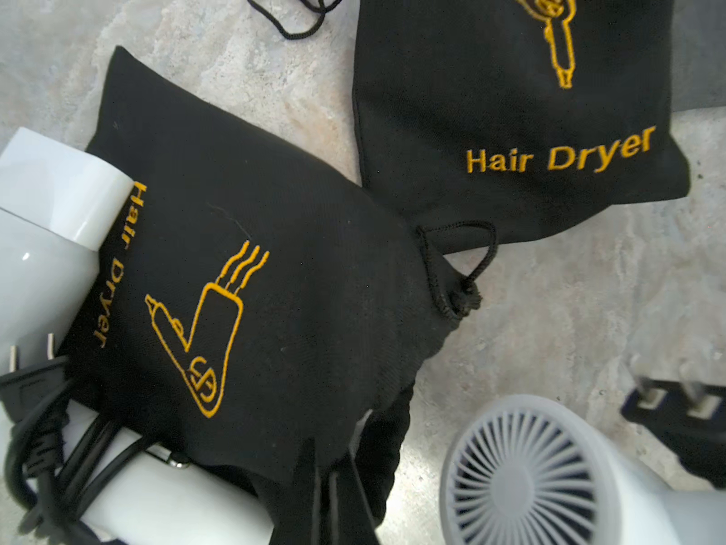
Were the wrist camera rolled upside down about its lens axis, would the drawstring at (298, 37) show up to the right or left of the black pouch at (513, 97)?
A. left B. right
B. right
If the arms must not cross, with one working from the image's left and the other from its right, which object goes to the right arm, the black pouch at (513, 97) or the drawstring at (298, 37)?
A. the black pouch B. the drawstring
A. the black pouch
